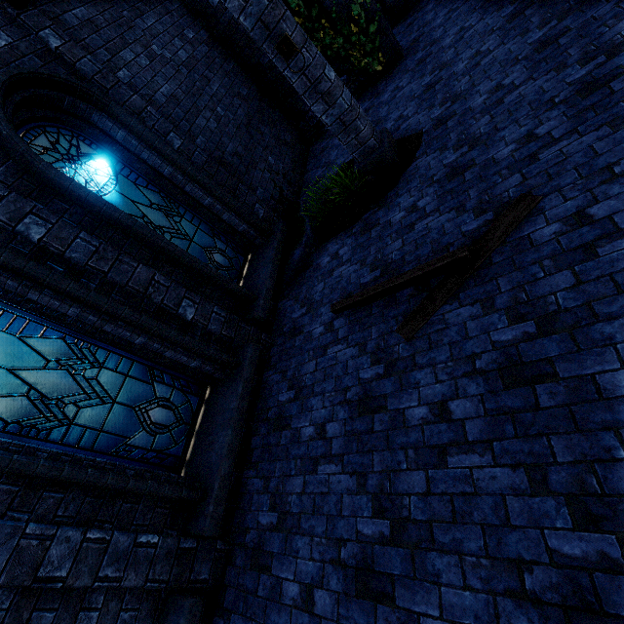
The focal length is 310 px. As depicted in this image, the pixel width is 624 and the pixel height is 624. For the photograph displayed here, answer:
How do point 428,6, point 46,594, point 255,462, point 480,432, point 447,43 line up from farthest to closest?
point 428,6
point 447,43
point 255,462
point 46,594
point 480,432

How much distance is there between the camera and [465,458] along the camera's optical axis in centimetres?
252

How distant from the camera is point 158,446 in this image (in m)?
4.11

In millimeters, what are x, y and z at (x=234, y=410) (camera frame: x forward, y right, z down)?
(4238, -1053, 1344)

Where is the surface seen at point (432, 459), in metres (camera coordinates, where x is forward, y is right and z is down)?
(2.70, 1.04, 1.28)

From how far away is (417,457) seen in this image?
2.79 m

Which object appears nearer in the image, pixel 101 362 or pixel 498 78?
pixel 101 362

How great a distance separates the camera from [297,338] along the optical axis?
5.07m

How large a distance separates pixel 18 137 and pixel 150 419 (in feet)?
12.1

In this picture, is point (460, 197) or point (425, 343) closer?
point (425, 343)

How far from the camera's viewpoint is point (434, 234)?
401 cm

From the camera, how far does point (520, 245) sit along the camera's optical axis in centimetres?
309

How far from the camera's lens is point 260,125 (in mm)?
8078

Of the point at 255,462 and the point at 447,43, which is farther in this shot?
the point at 447,43

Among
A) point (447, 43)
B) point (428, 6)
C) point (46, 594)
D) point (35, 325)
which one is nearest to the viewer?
point (46, 594)

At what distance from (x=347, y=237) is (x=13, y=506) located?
17.2 ft

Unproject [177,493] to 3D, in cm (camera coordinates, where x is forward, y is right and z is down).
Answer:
(348, -150, 203)

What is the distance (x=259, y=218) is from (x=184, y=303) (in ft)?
9.52

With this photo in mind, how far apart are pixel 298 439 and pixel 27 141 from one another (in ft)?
17.9

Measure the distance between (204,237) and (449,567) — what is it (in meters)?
5.77

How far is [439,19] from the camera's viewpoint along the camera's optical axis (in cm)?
735

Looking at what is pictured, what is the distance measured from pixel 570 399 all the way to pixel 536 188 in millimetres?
2236

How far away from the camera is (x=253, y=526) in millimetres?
3779
